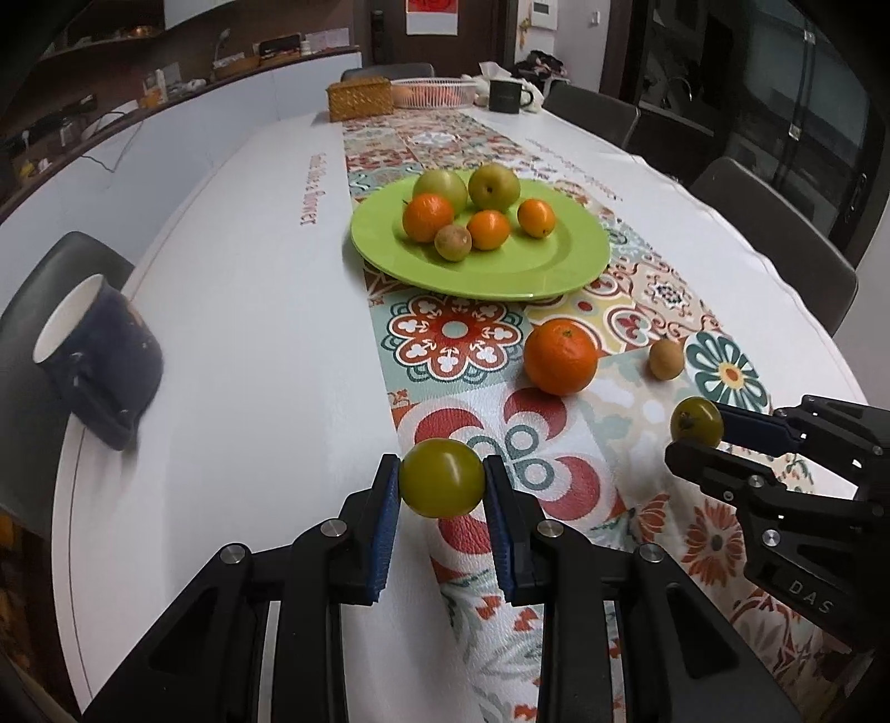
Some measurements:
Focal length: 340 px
Query: Compute the norm of the vector from the brown fruit at (666, 360) to the white basket at (431, 92). I need it in cm. Just the number.
Result: 86.6
Query: Can you estimate how wide the green tomato actually is? I need it in cm. Just the number.
Result: 2.7
Query: How do the woven box and the brown fruit compare, which is closer to the camera?
Result: brown fruit
